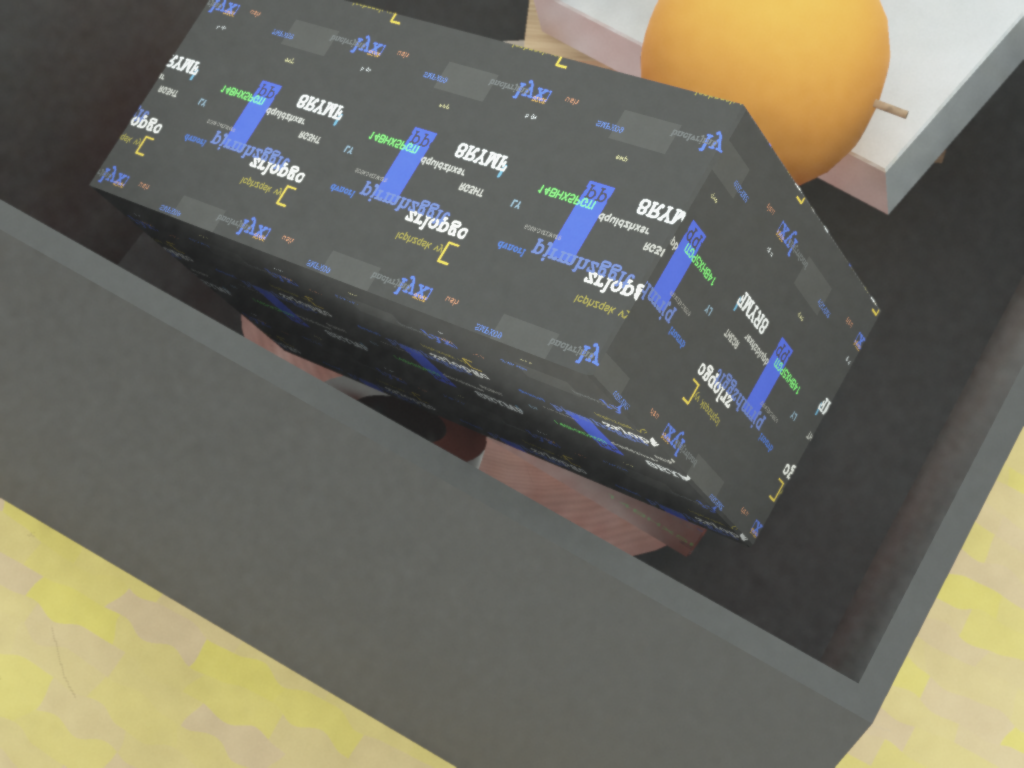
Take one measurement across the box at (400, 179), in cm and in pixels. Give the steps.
Real size ≈ 19.7 cm
Edge pixels: (159, 78), (848, 368)
Apparent size = √((848 − 159)² + (368 − 78)²) = 748 px
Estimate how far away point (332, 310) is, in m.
0.517
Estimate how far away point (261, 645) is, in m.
0.676
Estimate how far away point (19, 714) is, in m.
0.668
